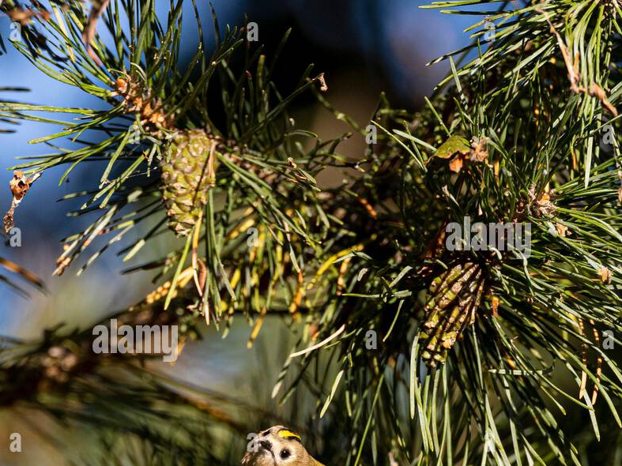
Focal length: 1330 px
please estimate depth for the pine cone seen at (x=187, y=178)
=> 52.6 cm
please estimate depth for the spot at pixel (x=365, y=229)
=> 56.6 cm
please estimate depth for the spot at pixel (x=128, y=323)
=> 61.2 cm
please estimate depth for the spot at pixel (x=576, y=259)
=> 50.5 cm
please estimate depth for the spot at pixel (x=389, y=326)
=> 53.9 cm
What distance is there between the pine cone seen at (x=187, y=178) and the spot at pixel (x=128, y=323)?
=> 10.5 cm
